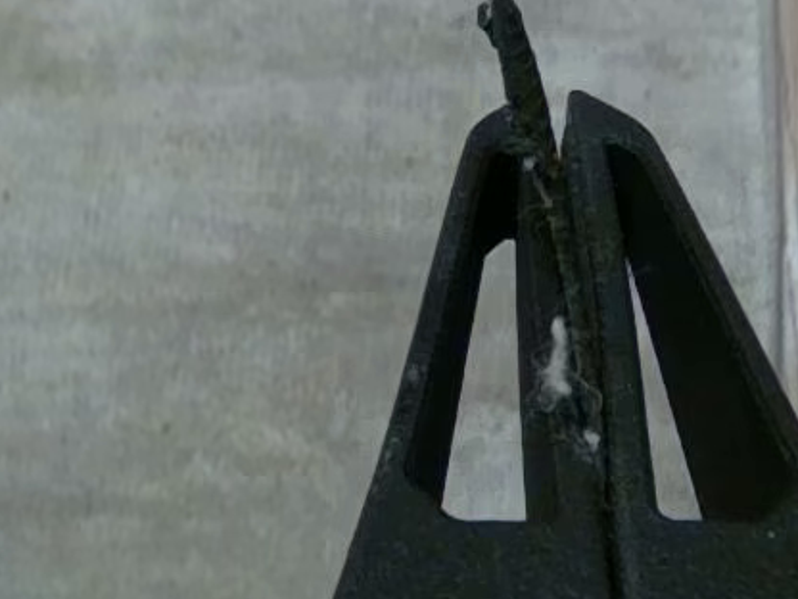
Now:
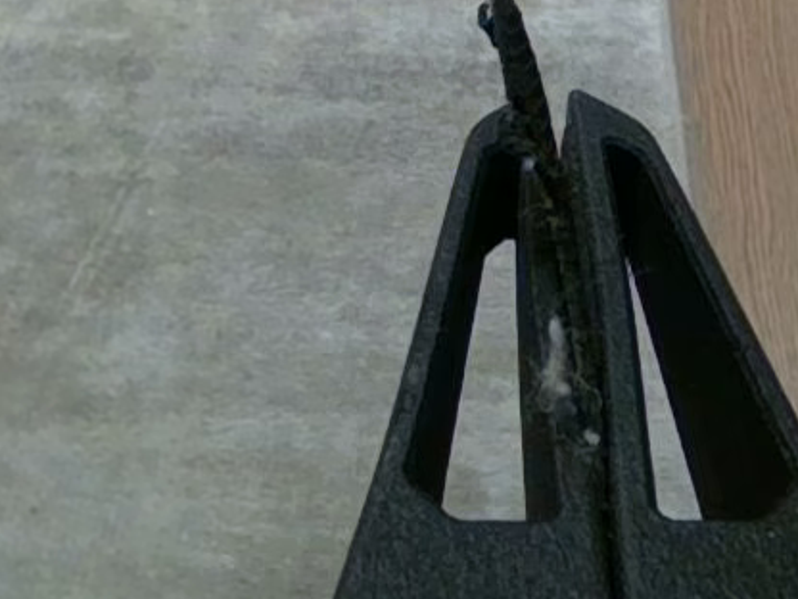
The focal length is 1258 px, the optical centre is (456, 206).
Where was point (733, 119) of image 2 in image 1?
out of view
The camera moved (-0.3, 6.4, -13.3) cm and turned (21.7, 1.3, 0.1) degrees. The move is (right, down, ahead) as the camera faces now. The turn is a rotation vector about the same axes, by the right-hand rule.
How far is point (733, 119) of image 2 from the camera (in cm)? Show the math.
Same point in image 1: out of view, so can't triangulate
Depth by eye ≈ 104.5 cm
